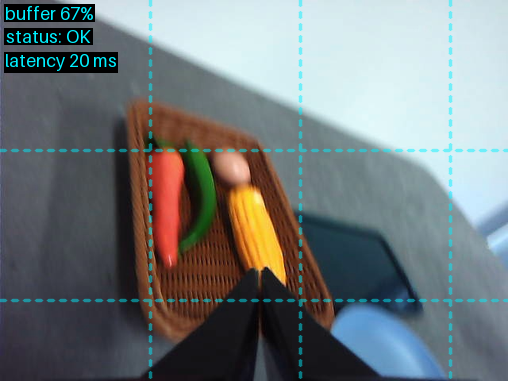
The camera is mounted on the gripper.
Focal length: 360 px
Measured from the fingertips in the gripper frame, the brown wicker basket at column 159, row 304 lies 73mm to the left, 98mm down and 111mm forward.
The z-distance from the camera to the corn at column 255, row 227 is 398mm.
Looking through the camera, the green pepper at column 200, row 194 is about 415mm away.
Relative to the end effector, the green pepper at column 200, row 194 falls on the left.
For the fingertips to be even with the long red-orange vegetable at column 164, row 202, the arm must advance 233mm.
